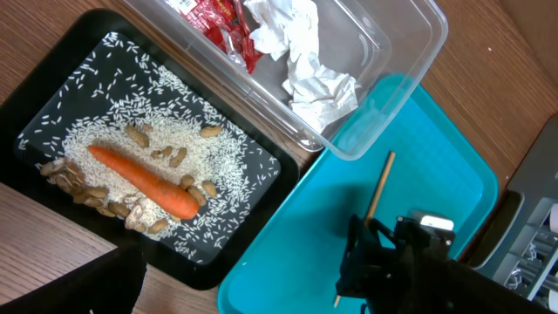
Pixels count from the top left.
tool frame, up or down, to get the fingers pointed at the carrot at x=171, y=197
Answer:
To aim directly at the carrot at x=171, y=197, the end effector must shift, in its own frame, down.
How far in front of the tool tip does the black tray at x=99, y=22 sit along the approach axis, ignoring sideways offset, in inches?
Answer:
9.5 inches or so.
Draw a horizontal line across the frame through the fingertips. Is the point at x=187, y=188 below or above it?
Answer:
The point at x=187, y=188 appears above the fingertips in the frame.
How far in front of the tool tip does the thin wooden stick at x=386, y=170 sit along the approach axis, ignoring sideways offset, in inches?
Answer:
11.5 inches or so.
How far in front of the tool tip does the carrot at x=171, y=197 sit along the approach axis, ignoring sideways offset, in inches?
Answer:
7.3 inches or so.
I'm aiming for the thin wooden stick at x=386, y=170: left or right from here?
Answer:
Going by the photo, right.
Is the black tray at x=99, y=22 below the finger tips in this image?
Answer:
No.
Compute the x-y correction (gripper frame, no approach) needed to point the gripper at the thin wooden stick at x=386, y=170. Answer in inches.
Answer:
You'd move 6.1 inches to the right and 4.9 inches down.
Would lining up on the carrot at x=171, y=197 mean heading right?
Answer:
no
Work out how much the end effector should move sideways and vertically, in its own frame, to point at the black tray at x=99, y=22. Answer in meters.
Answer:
The in-plane displacement from the gripper axis to the black tray at x=99, y=22 amounts to 0.181 meters to the left and 0.071 meters up.
